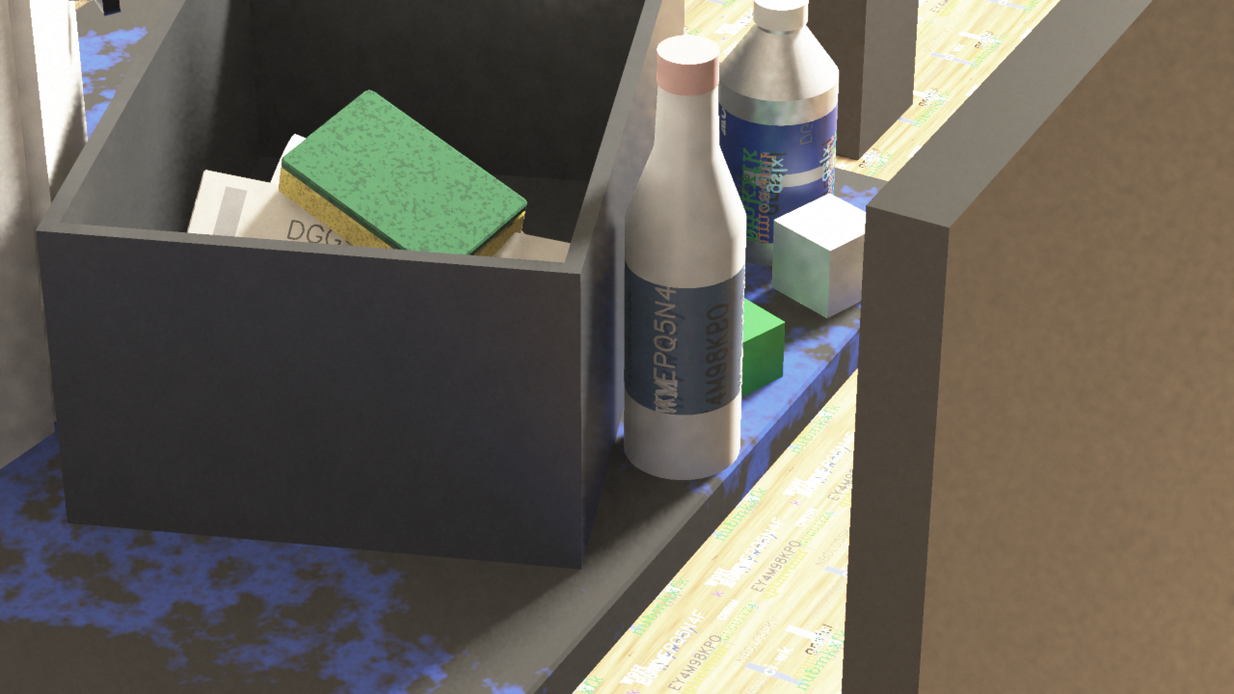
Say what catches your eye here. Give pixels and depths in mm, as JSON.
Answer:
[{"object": "sponge", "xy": [397, 185], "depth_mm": 1653}]

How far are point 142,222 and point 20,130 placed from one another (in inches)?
4.30

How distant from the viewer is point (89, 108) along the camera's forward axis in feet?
6.572

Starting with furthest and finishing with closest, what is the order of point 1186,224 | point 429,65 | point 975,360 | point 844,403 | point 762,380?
point 844,403 → point 429,65 → point 762,380 → point 1186,224 → point 975,360

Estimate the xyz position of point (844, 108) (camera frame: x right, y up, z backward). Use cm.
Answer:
(24.7, 26.0, -358.1)

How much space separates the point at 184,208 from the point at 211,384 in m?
0.226

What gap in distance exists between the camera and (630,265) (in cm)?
162.6

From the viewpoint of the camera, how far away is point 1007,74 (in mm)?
775

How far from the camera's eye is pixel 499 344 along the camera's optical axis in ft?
5.072

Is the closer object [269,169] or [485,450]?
[485,450]

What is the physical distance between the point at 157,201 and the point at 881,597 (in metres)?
1.007

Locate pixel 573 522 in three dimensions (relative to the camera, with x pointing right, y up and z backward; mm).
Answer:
(-21, -85, -1596)

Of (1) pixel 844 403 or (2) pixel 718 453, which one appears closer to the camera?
(2) pixel 718 453

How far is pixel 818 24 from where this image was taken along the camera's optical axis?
3.544 m

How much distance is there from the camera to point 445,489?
5.237ft

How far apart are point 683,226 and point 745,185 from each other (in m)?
0.236

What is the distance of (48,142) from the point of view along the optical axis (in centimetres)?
164.4

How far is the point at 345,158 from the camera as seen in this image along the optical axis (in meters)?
1.659
